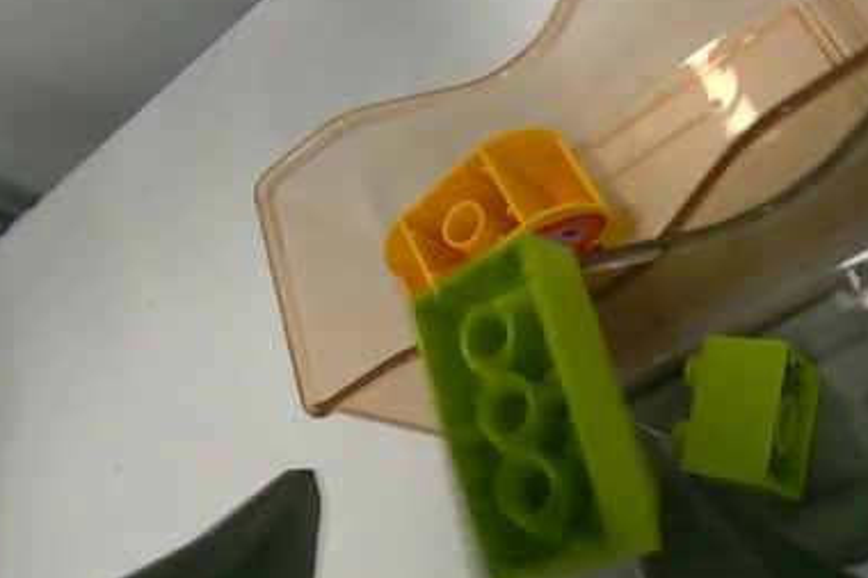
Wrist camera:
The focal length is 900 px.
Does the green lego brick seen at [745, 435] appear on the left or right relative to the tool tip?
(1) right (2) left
(1)
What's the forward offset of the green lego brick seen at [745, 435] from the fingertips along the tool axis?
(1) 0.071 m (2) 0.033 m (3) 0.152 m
(2)
